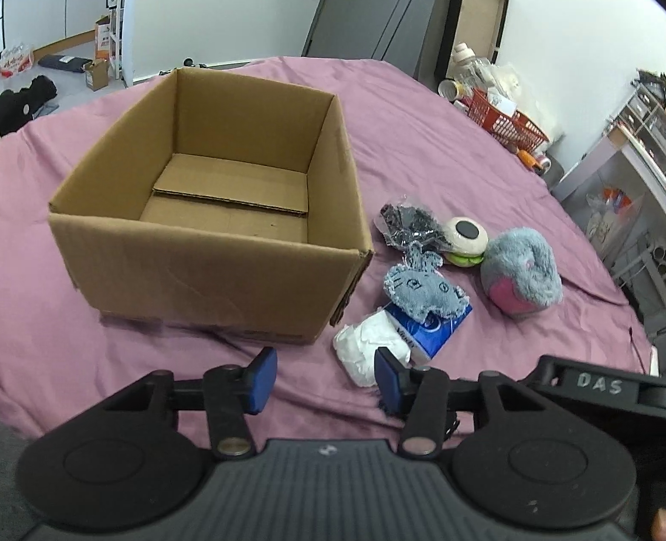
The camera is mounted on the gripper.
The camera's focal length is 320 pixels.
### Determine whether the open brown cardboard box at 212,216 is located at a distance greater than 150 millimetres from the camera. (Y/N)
Y

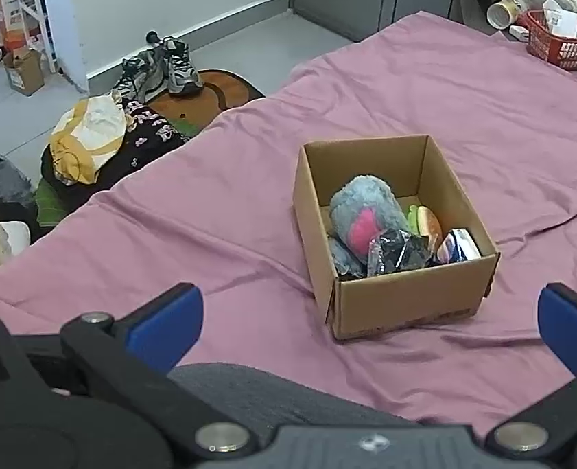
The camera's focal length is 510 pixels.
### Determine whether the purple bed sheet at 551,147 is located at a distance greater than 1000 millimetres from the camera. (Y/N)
N

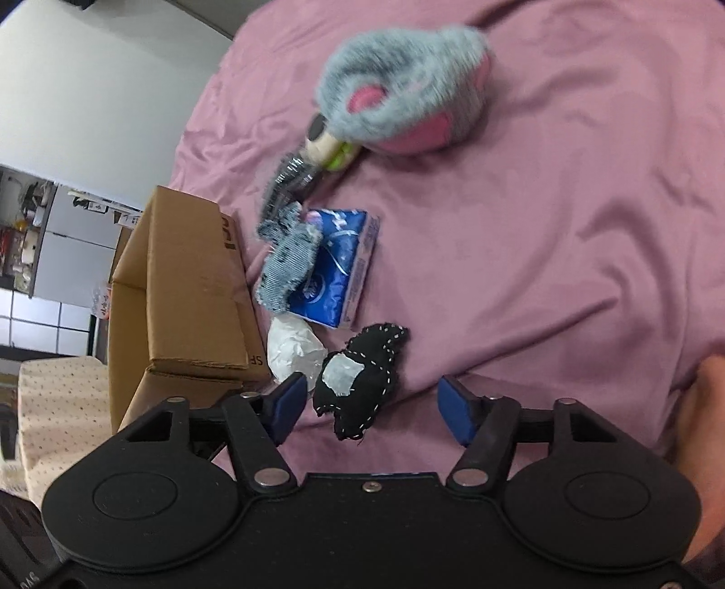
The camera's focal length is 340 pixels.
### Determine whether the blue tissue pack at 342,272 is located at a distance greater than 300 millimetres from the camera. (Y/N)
N

